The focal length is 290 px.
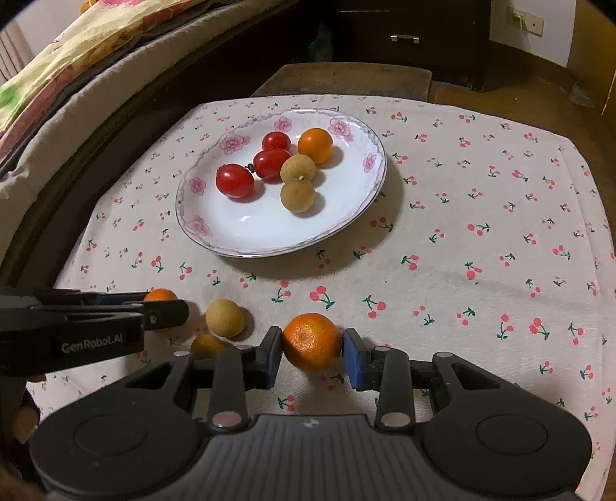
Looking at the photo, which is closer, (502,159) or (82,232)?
(502,159)

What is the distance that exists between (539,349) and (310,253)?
0.609 ft

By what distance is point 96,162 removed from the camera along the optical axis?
0.954 ft

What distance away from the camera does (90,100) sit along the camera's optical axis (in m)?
0.247

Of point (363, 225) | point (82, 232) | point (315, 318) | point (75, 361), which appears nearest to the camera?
point (75, 361)

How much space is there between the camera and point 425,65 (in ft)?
2.411

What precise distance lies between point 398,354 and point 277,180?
0.680 ft

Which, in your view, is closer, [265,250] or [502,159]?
[265,250]

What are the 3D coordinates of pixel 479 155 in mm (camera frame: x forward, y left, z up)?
(234, -169, 112)

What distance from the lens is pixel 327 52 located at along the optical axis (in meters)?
0.770

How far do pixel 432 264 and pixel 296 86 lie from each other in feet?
1.191

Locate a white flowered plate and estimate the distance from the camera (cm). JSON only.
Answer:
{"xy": [246, 231], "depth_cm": 23.1}

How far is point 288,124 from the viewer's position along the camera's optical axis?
0.907ft

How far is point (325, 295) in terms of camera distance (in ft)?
0.652

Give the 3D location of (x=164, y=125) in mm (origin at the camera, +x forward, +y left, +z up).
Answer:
(377, 235, 230)

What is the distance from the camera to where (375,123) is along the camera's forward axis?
0.284 metres

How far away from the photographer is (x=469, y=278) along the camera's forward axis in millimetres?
181

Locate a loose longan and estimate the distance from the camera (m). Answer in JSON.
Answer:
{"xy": [224, 318], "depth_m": 0.183}

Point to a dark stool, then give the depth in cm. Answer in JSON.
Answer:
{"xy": [347, 79], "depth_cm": 37.5}

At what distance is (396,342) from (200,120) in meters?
0.403
